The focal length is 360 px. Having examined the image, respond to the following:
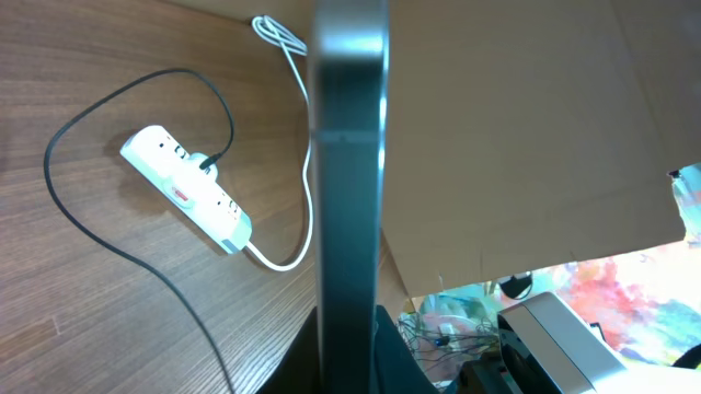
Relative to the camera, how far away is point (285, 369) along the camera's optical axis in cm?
6.2

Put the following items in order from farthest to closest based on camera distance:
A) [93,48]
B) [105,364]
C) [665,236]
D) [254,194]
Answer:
1. [665,236]
2. [254,194]
3. [93,48]
4. [105,364]

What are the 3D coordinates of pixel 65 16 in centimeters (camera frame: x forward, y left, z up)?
(42.6, 34.7, 22.0)

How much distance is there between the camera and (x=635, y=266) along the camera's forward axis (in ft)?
6.53

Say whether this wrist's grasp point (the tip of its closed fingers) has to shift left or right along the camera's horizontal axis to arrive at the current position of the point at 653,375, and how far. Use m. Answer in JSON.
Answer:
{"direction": "right", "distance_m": 0.096}

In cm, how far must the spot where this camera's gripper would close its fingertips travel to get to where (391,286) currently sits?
88.3

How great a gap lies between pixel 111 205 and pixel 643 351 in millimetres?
2726

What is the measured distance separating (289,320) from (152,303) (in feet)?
0.77

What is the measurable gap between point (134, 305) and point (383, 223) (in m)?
0.68

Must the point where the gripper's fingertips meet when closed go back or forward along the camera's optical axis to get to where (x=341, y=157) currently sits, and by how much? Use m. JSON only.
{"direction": "back", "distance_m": 0.045}

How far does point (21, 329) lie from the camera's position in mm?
309

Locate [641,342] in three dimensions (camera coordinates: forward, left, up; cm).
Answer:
(204.5, -168.7, -83.9)

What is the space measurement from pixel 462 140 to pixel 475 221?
203mm

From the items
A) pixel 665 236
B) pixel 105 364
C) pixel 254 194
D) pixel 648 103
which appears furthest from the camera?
pixel 665 236

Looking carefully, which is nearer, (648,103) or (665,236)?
(648,103)

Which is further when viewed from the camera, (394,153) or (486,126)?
(394,153)

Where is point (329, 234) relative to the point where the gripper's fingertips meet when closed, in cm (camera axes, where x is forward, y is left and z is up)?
(-4.0, 0.2, 2.8)

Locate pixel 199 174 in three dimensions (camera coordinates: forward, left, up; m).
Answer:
(0.451, 0.193, 0.030)

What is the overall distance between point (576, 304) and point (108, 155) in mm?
2506

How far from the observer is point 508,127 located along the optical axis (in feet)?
2.60

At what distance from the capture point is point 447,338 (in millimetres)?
2372

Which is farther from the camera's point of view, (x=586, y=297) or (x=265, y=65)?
(x=586, y=297)

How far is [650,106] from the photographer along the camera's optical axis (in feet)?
2.25

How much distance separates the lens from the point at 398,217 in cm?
96.3

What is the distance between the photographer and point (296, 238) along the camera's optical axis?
2.211 ft

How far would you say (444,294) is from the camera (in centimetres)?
237.3

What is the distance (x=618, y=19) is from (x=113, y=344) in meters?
0.96
